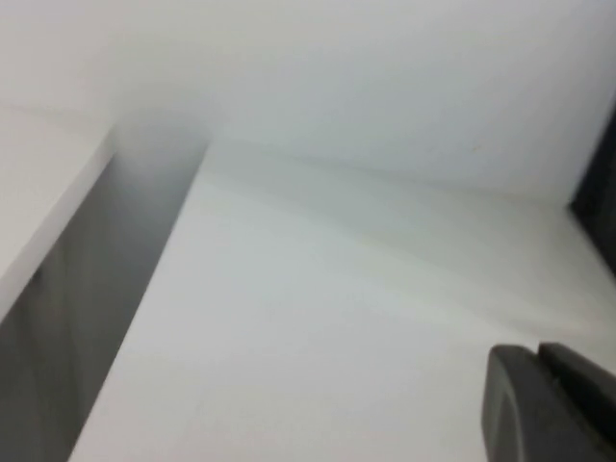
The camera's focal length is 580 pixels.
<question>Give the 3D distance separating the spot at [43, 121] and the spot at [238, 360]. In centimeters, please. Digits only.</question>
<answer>37.2</answer>
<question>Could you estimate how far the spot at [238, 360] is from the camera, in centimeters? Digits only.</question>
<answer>36.0</answer>
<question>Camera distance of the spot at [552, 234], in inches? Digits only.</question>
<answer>23.2</answer>
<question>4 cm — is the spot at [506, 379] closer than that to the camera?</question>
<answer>No.</answer>
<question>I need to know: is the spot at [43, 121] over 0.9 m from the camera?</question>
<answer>No.</answer>
